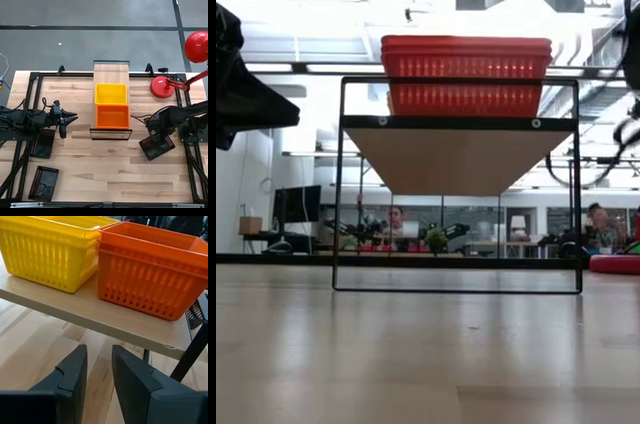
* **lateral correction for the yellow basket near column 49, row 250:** left
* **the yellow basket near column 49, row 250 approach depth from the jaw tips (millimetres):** 107
